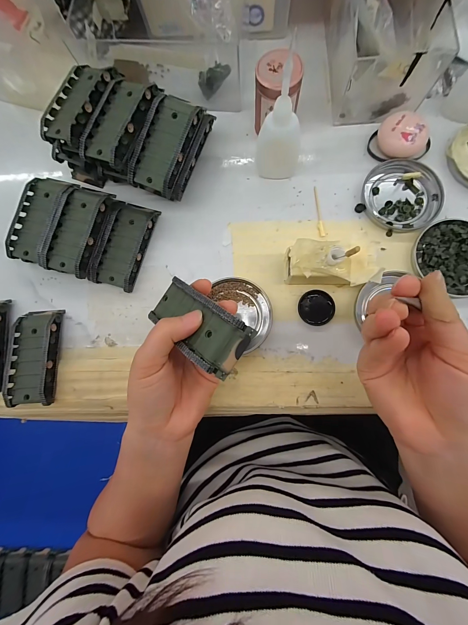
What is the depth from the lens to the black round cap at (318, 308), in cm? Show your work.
Opposite edges: (297, 308), (335, 308)
True span parallel to the image plane ≈ 3.9 cm
Apparent span = 335 - 297 = 38 px
Focal length ≈ 260 px
Distance from the camera = focal length × true span / apparent span = 260 × 3.9 / 38 = 26.7 cm
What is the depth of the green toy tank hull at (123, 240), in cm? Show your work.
Opposite edges: (135, 205), (108, 284)
True span parallel to the image plane ≈ 9.2 cm
Apparent span = √((135 - 108)² + (284 - 205)²) = 83 px
Distance from the camera = focal length × true span / apparent span = 260 × 9.2 / 83 = 28.8 cm
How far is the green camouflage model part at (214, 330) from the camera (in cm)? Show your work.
Opposite edges: (160, 300), (241, 356)
True span parallel to the image plane ≈ 7.8 cm
Apparent span = √((241 - 160)² + (356 - 300)²) = 98 px
Distance from the camera = focal length × true span / apparent span = 260 × 7.8 / 98 = 20.7 cm
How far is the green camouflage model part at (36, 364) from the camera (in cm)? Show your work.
Opposite edges: (37, 311), (27, 404)
True span parallel to the image plane ≈ 9.7 cm
Apparent span = √((37 - 27)² + (404 - 311)²) = 94 px
Distance from the camera = focal length × true span / apparent span = 260 × 9.7 / 94 = 26.8 cm
